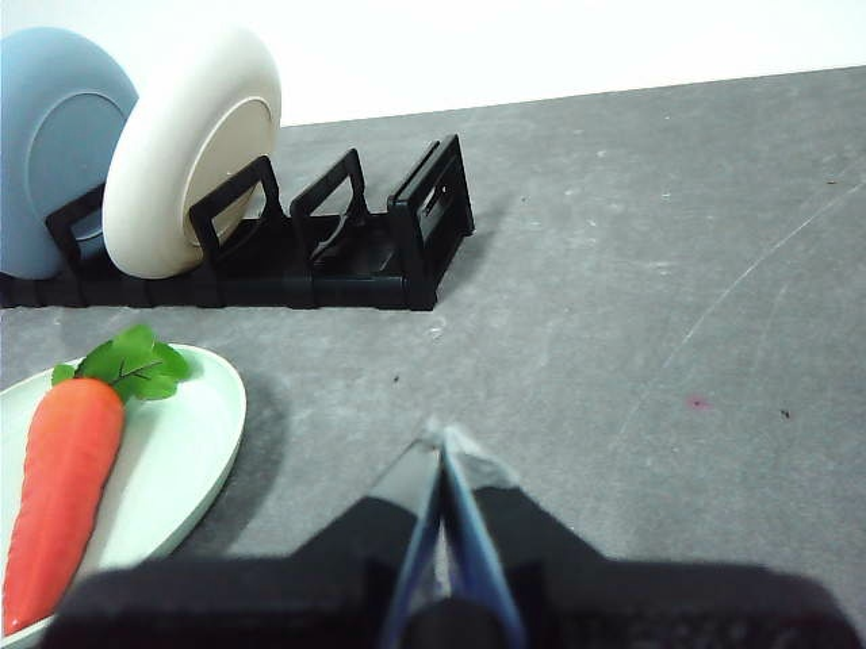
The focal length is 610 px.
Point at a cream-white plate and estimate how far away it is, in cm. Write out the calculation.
Location: (191, 150)
Opposite edges: (114, 261), (258, 39)
Size in the image = sqrt((258 - 114)^2 + (261 - 39)^2) = 265 px
Physical size: about 17.8 cm
Distance from the camera = focal length * physical size / size in the image = 610 * 17.8 / 265 = 41.0 cm
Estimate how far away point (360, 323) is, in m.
0.405
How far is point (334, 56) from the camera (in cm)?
76.1
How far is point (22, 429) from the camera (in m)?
0.361
